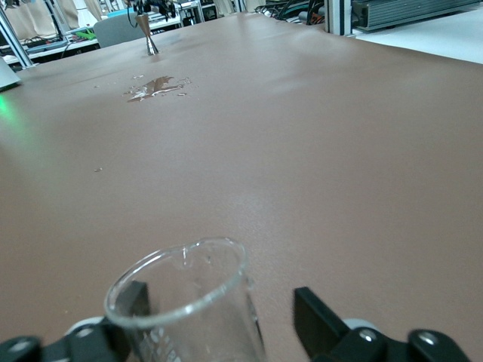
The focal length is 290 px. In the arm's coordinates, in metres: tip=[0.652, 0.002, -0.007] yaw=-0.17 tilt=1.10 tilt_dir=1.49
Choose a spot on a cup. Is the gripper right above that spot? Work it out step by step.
Cup: pixel (178, 324)
Spot straight below the gripper: (224, 288)
Error right in the picture ≈ -0.010 m
Error up in the picture ≈ -0.036 m
Picture right, in the arm's axes = (cos(yaw), sin(yaw)) = (cos(-0.17), sin(-0.17)) = (0.986, -0.169)
Picture up, in the arm's axes = (-sin(yaw), cos(yaw)) = (0.169, 0.986)
Move = error right × picture right + error up × picture up = -0.010 × (0.986, -0.169) + (-0.036) × (0.169, 0.986) = (-0.016, -0.034) m
Target = tip + move = (0.652, 0.002) + (-0.016, -0.034) = (0.636, -0.032) m
Length of the move = √((-0.016)² + (-0.034)²) = 0.038 m
Lined up (within 0.02 m)? 0.038 ≥ 0.02, so no
